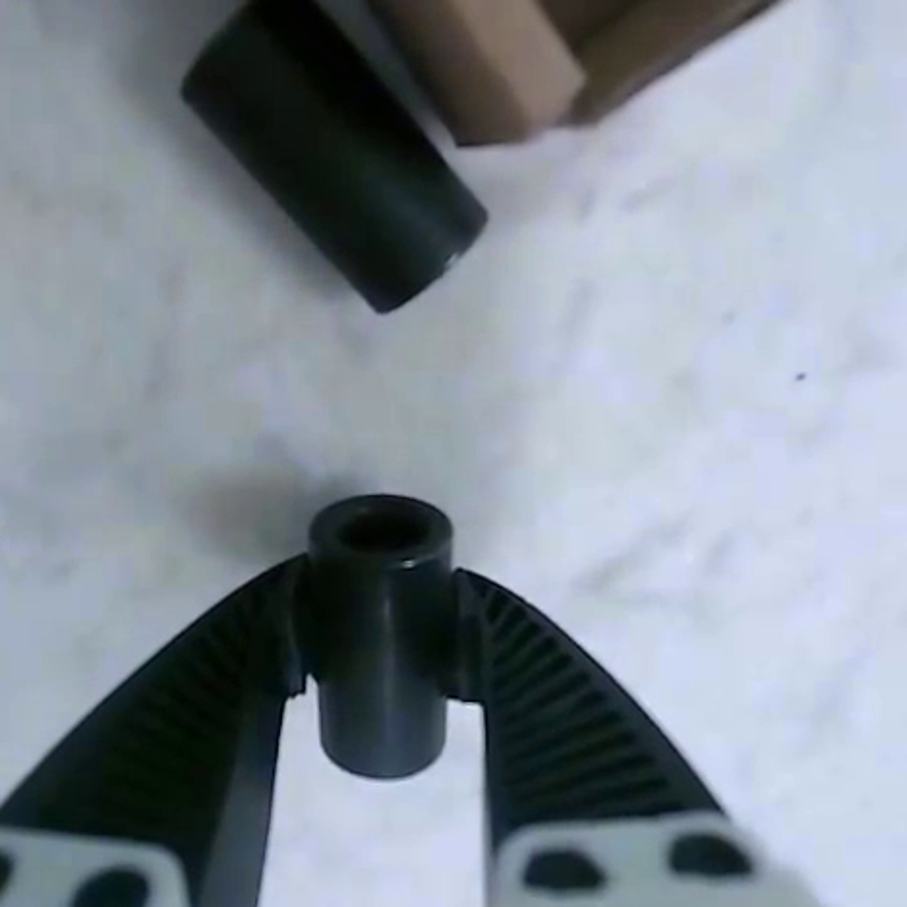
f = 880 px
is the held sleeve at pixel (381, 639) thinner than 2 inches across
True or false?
true
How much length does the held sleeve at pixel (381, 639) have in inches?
1.5 inches
